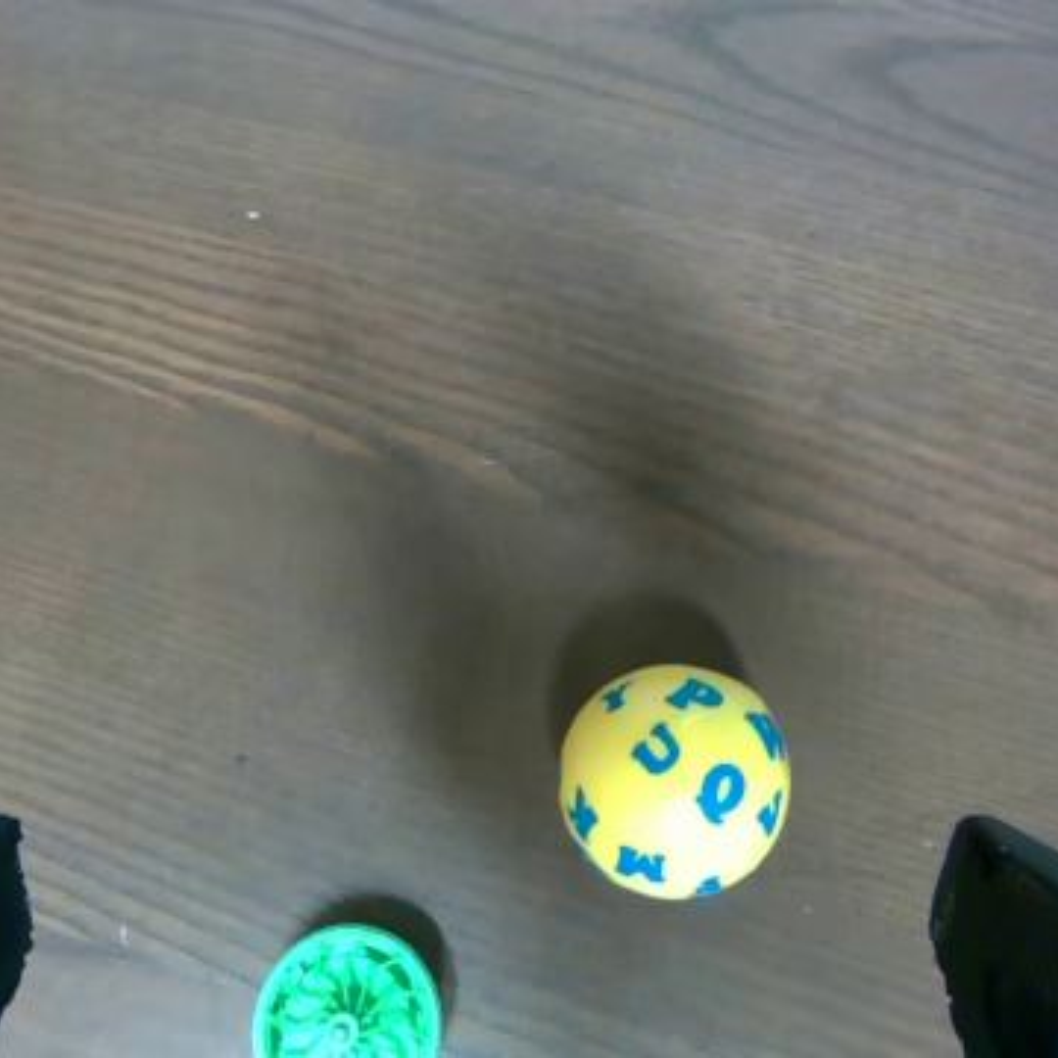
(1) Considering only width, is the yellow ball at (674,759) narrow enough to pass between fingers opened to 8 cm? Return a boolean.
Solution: True
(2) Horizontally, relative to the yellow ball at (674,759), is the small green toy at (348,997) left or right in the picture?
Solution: Left
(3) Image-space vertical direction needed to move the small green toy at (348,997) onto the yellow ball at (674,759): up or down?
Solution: Up
